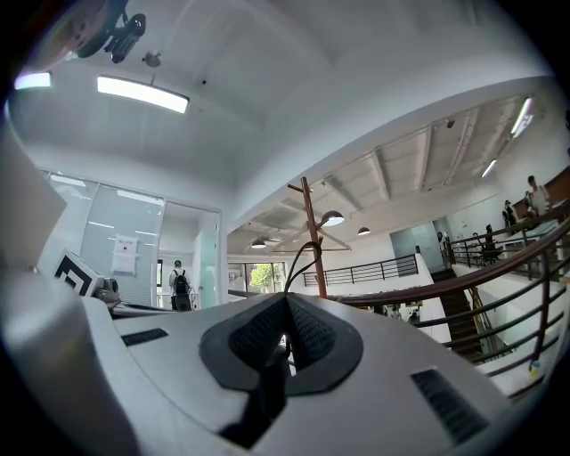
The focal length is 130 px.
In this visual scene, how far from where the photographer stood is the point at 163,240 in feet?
10.139

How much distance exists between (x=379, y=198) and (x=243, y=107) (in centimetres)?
552.0

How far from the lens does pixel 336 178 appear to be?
146.44 inches

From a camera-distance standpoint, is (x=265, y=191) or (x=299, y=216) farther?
(x=299, y=216)

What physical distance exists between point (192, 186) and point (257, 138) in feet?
4.879

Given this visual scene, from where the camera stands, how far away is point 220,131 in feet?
6.587

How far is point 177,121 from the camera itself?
5.113 feet

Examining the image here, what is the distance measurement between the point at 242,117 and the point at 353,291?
7371 millimetres

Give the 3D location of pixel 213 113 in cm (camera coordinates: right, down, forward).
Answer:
(-119.7, -185.6, 165.8)

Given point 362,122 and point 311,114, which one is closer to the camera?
point 362,122

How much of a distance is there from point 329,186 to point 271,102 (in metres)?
2.705

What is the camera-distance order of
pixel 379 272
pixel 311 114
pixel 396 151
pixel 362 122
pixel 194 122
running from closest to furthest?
pixel 362 122, pixel 311 114, pixel 194 122, pixel 396 151, pixel 379 272

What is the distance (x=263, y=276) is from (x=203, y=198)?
5.195 meters

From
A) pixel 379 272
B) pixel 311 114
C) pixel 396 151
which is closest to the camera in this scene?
pixel 311 114

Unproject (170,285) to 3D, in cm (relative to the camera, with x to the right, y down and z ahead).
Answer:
(-285.1, 145.7, 254.9)

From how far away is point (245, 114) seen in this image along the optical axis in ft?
6.134

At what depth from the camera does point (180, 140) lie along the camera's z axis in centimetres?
187.7

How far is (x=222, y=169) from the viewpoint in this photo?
2593mm

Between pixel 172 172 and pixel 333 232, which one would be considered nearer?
pixel 172 172

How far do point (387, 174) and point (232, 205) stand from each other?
14.870 feet

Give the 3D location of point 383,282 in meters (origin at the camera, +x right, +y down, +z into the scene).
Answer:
(4.208, 2.444, 4.833)

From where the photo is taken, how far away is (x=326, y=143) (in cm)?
115.8

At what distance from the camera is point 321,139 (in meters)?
1.221
